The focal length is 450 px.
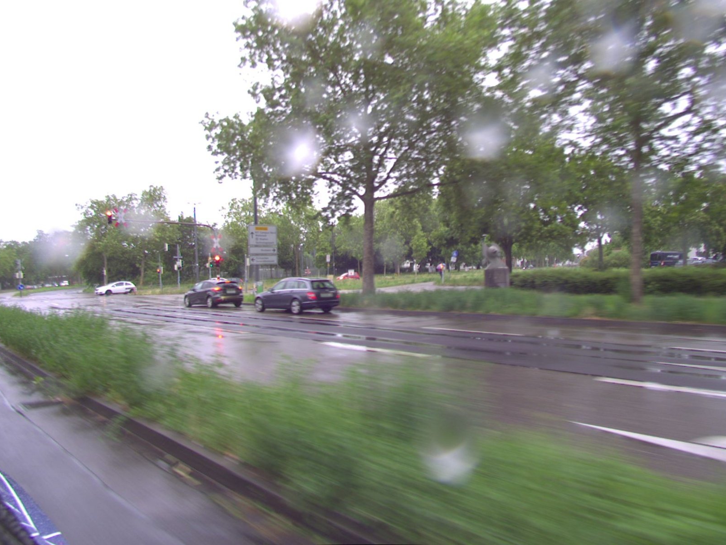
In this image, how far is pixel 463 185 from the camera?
2159cm

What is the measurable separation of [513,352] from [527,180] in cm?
1327

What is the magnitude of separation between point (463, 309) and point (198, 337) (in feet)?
29.7

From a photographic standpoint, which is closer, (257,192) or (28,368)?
(28,368)

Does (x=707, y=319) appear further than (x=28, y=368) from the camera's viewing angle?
Yes

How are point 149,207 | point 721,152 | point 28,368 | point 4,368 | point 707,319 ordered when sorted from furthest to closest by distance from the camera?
point 149,207
point 721,152
point 707,319
point 4,368
point 28,368

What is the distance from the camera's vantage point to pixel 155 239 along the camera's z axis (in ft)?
209

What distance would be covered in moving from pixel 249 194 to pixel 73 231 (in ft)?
186

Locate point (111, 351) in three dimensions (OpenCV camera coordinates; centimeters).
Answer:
(-482, 147, 880)

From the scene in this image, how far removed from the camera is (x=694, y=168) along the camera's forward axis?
16138 millimetres

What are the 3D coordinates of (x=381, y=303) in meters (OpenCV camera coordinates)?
(0.91, 1.43, 21.85)

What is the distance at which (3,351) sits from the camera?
1061cm

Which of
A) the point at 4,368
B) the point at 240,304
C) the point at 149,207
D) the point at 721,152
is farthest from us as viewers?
the point at 149,207

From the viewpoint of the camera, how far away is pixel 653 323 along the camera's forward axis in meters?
12.1

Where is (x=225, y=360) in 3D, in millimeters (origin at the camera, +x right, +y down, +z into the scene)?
(-10119, 6285, 33671)

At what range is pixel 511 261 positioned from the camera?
3874 centimetres

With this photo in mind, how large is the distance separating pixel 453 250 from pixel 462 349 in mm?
34526

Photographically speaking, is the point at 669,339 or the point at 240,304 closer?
the point at 669,339

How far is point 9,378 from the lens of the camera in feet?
31.7

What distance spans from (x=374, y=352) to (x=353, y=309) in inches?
118

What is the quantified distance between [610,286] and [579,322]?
10296 millimetres

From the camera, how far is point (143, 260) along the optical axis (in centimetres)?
6737

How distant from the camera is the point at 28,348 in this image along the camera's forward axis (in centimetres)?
847
